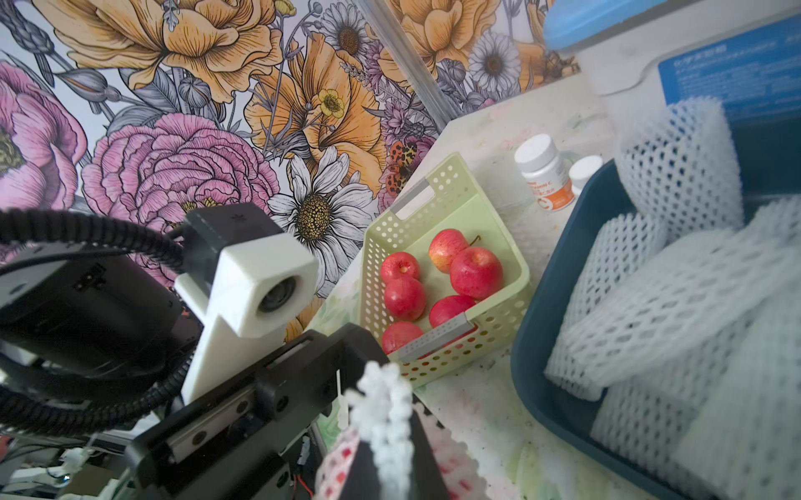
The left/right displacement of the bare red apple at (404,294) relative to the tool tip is 0.013 m to the right.
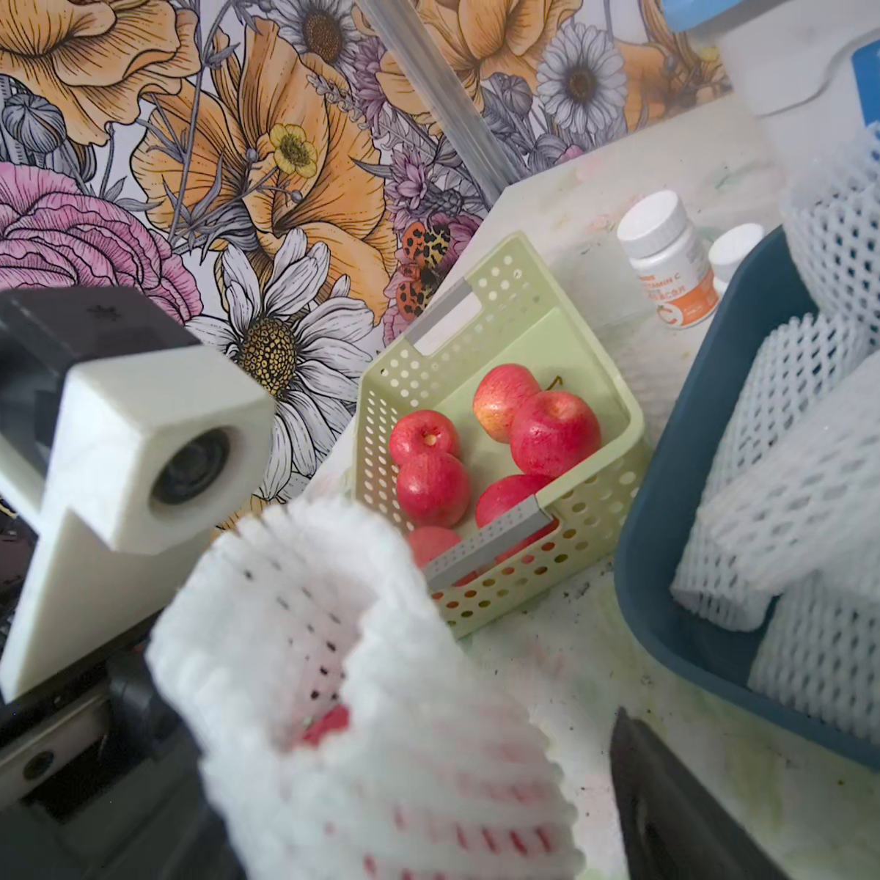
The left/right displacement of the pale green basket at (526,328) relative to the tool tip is 0.079 m to the right.
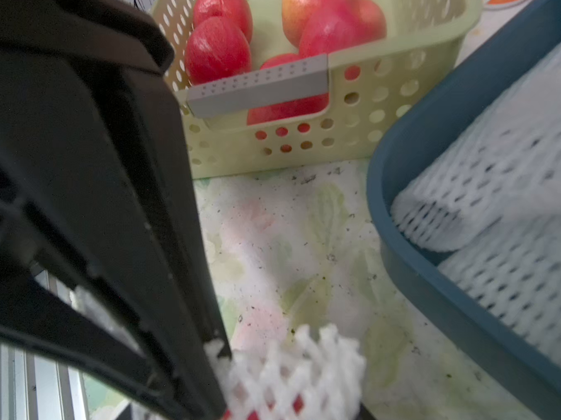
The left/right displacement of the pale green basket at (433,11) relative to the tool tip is 0.106 m to the right.
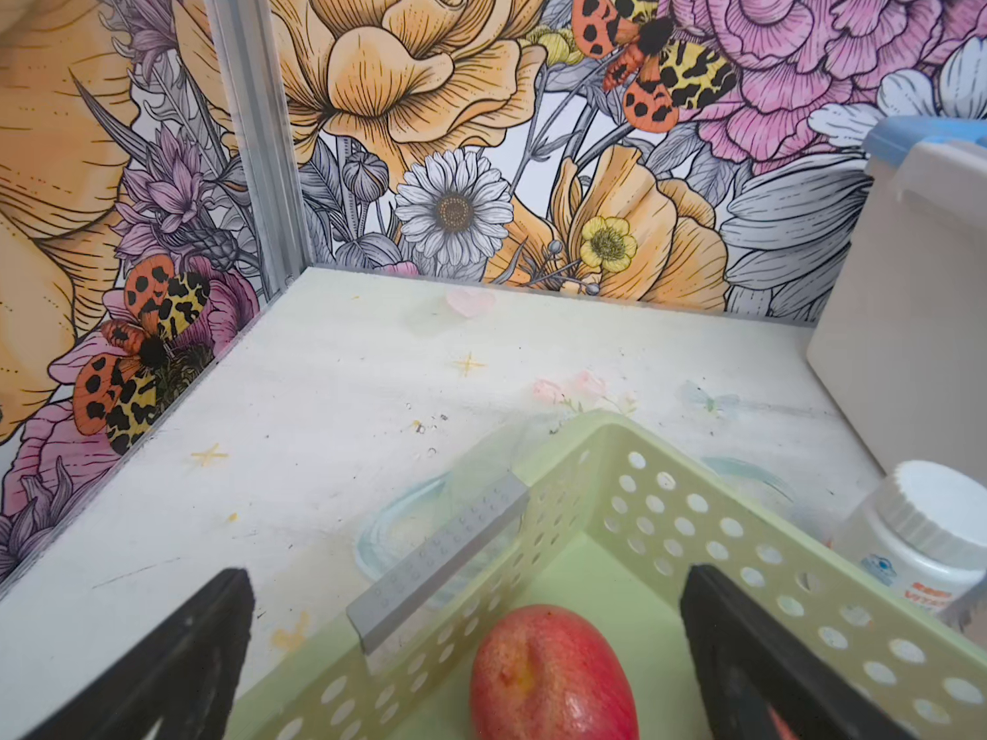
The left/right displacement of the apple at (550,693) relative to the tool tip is 0.025 m to the right.
